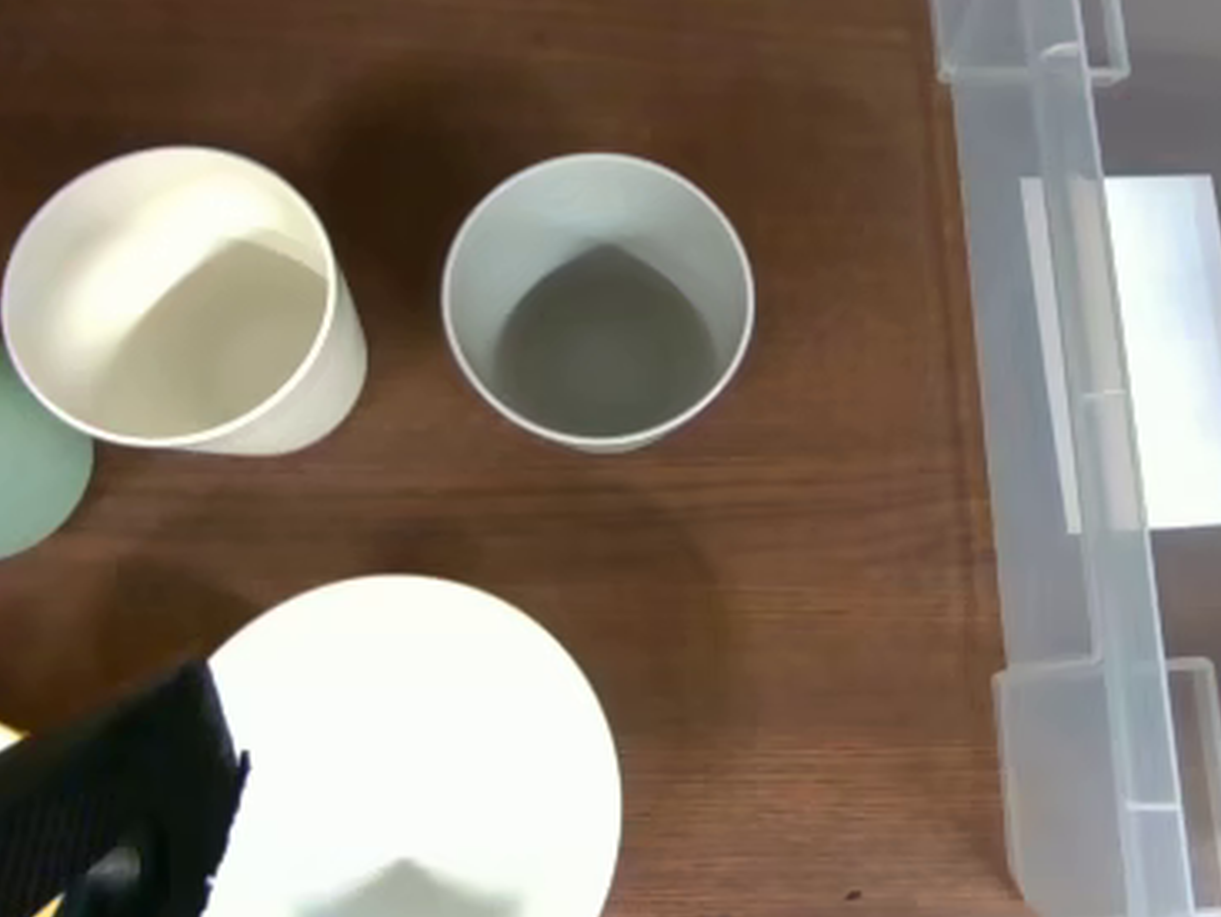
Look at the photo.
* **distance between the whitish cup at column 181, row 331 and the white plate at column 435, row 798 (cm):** 15.8
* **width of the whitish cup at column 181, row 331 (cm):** 8.1
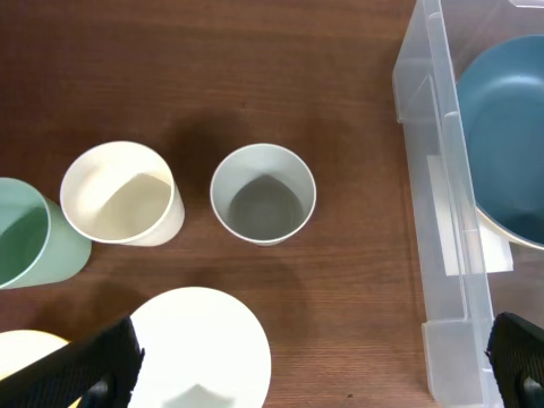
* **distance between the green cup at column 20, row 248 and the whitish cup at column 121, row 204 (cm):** 8.8
